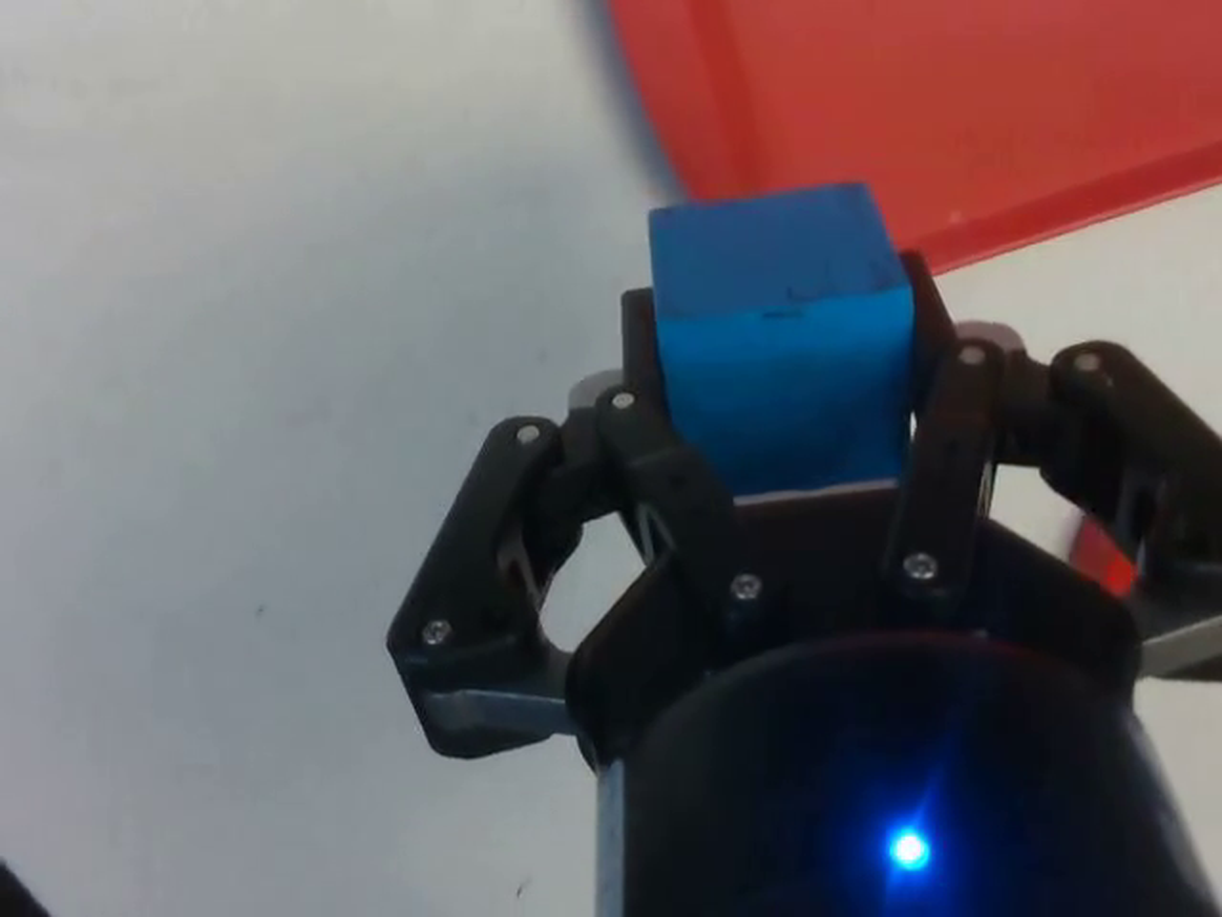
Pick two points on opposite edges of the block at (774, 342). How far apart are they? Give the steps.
Real size ≈ 4.1 cm
Opposite edges: (659, 357), (911, 326)
Size in pixels = √((911 − 659)² + (357 − 326)²) = 254 px
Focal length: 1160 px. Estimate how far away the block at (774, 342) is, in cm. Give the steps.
Distance from the camera = focal length × real size / size in pixels = 1160 × 4.1 / 254 = 18.7 cm
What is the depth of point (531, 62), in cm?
37.6
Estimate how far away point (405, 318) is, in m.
0.425
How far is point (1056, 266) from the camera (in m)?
0.434
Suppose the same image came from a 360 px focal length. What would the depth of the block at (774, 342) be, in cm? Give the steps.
Distance from the camera = focal length × real size / size in pixels = 360 × 4.1 / 254 = 5.8 cm
